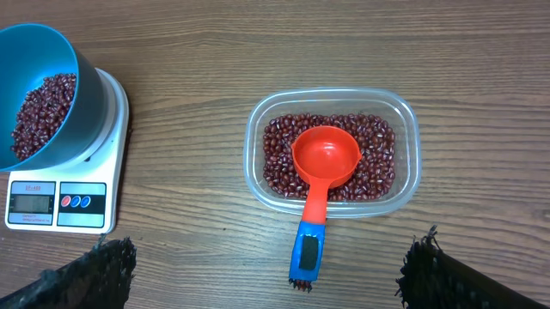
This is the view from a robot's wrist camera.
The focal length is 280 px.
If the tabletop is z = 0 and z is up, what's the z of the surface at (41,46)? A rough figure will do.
0.08 m
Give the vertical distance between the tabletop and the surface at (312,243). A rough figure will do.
0.09 m
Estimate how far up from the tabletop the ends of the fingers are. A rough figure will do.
0.23 m
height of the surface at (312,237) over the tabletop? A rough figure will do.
0.09 m
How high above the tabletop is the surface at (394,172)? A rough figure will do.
0.04 m
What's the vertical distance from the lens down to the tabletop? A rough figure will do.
0.33 m
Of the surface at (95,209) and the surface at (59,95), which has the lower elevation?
the surface at (95,209)
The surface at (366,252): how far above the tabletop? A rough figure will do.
0.00 m
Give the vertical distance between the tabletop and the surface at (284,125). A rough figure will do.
0.04 m
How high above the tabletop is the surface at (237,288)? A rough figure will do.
0.00 m
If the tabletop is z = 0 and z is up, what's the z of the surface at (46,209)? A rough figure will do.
0.02 m
